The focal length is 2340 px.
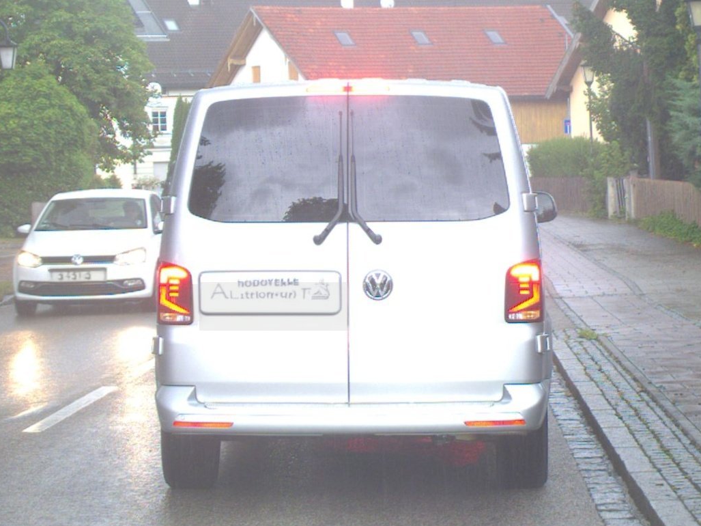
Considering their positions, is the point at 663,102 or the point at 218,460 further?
the point at 663,102

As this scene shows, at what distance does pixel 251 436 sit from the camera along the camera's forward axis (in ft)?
34.3

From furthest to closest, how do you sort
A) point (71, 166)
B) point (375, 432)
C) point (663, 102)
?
point (71, 166) → point (663, 102) → point (375, 432)

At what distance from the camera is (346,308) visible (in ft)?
34.0

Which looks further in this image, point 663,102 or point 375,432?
point 663,102

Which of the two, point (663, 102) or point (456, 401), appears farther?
point (663, 102)

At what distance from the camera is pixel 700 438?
12565 millimetres

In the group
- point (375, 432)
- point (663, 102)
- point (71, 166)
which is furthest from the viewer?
point (71, 166)

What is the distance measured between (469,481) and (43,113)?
5047 centimetres

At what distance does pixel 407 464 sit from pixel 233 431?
79 cm

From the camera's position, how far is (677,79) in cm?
4631

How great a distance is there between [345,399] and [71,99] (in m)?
50.6

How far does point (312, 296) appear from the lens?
411 inches

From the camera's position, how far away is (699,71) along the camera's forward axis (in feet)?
147

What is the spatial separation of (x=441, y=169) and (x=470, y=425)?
1.14 metres

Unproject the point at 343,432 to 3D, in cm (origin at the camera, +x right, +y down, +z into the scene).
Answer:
(-3, 74, 1036)

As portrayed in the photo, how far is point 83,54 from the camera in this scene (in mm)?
66588

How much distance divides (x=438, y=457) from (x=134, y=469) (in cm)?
136

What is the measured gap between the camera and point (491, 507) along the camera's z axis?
10.4 meters

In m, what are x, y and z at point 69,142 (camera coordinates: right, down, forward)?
(-7.21, -3.07, 59.92)

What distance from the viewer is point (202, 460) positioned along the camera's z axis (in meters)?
10.4

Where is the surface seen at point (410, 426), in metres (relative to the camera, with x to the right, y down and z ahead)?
(0.26, 0.71, 10.31)

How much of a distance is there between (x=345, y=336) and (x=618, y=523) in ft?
4.77
